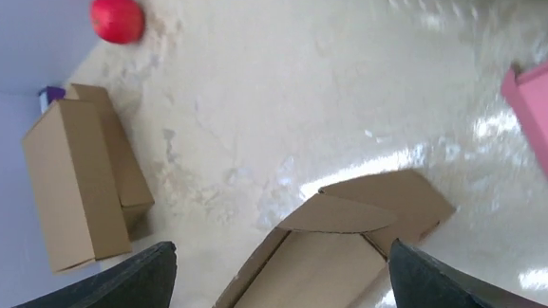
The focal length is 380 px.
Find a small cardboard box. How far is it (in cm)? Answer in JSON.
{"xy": [64, 145], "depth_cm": 57.4}
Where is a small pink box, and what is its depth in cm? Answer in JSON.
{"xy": [543, 94], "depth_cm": 28.4}
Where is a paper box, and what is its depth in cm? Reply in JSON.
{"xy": [307, 276], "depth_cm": 24.8}
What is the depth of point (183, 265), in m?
0.631
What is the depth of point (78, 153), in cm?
57.5
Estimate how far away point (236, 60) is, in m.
0.504
